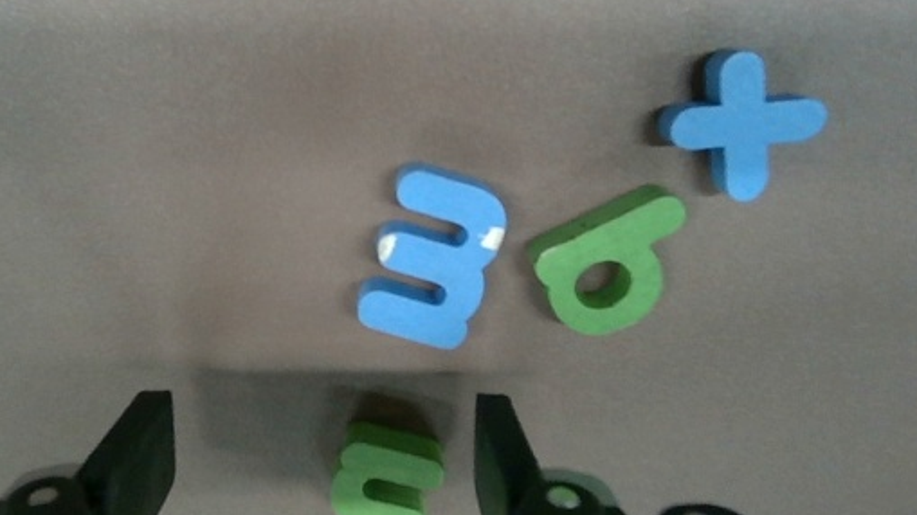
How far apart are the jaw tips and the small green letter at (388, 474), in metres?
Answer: 0.017 metres, roughly.
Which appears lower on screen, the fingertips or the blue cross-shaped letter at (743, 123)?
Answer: In the picture, the fingertips appear lower than the blue cross-shaped letter at (743, 123).
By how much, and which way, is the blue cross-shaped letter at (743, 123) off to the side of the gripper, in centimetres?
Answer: About 8.4 centimetres right.
